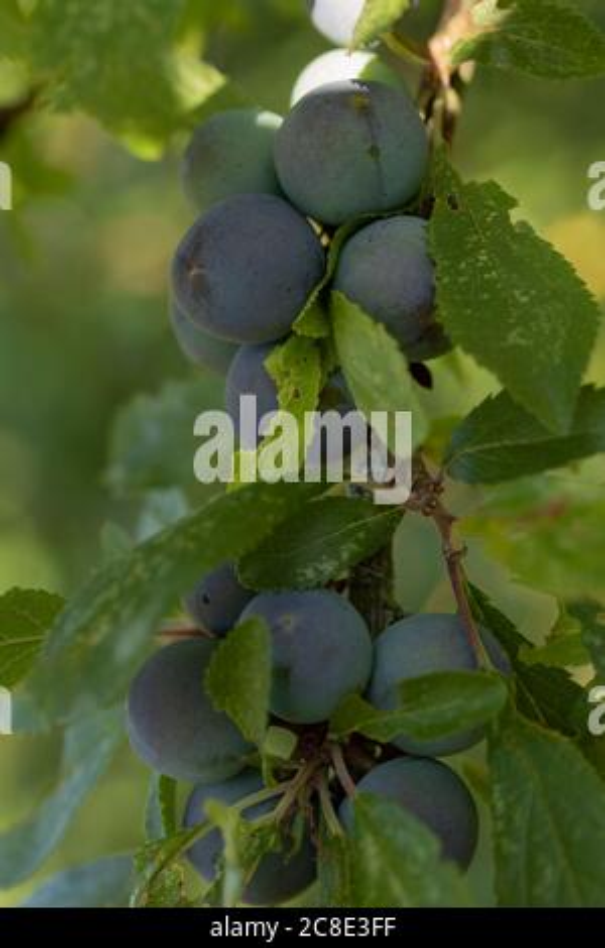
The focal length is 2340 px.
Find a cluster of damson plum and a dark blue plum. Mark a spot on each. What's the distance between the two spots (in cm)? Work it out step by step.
Cluster of damson plum: at (305, 706), depth ≈ 43.0 cm
Dark blue plum: at (247, 269), depth ≈ 43.7 cm
Offset in the image plane ≈ 8.2 cm
Depth offset = 43.7 - 43.0 = 0.7 cm
Straight-line distance = √(offset in the image plane² + depth offset²) = √(8.2² + 0.7²) = 8.2 cm
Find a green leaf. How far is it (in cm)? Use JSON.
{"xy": [144, 602], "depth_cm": 38.8}
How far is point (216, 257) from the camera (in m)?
0.439
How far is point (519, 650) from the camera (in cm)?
44.4
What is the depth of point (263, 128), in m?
0.463
